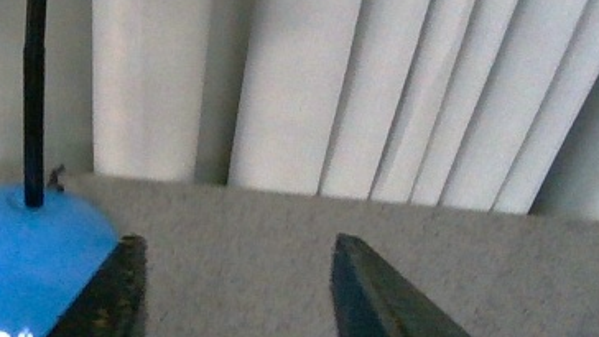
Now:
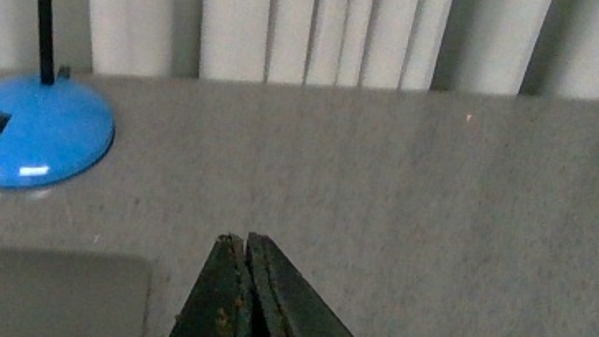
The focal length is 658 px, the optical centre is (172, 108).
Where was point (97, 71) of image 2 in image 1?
[100, 171]
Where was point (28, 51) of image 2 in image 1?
[10, 143]
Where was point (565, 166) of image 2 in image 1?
out of view
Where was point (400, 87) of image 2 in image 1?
[493, 210]
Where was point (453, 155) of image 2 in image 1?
[589, 324]
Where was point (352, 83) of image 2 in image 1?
[432, 200]
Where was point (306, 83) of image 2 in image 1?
[373, 197]
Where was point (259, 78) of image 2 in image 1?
[311, 189]
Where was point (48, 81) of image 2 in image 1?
[35, 202]
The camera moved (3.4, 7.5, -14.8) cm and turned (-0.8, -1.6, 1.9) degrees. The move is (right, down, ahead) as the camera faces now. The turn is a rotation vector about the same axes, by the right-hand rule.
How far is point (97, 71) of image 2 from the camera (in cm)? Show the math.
In image 1: (100, 171)
Lens distortion: small
With the camera's turn undone = (100, 171) rotated by (0.8, 1.6, -1.9) degrees = (121, 164)
Disparity in y = 164 - 71 = 93 px
Pixels from centre = 164 - 108 = 56 px
Depth = (focal length · move down - pixels from centre · move ahead) / disparity = (658 · 7.5 - 56 · (-14.8)) / 93 = (4935 - (-828.8)) / 93 = 5763.8 / 93 = 62.0 cm
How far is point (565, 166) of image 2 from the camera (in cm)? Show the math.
In image 1: out of view, so can't triangulate
Estimated depth ≈ 50.9 cm
